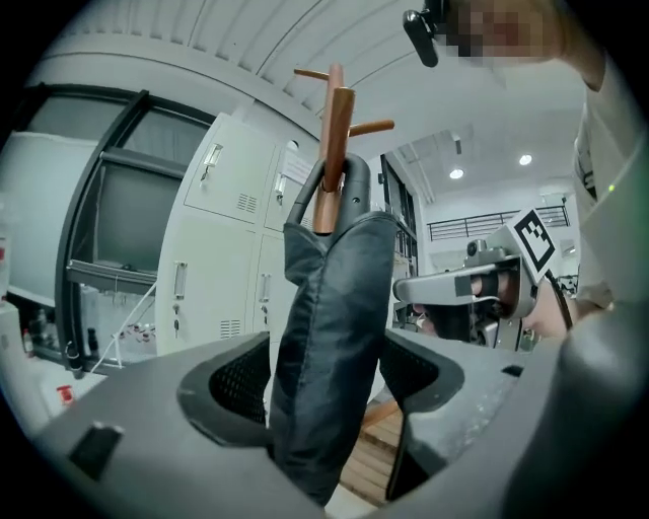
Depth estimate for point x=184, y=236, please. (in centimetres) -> Approximately 36.3 cm
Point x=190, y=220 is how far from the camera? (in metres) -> Approximately 0.378 m
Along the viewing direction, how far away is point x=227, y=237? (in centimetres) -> Approximately 46.5 cm
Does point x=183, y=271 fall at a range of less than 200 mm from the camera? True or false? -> False
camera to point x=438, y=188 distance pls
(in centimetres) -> Approximately 541.4 cm
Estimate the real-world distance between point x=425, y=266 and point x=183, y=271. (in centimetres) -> Approximately 623.6 cm
